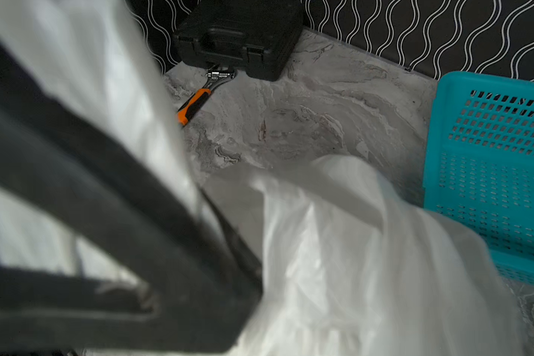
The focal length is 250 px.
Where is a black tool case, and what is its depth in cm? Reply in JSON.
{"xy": [240, 30], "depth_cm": 51.1}
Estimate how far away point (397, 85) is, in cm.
51.7
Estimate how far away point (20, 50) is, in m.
0.04
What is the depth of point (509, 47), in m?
0.45
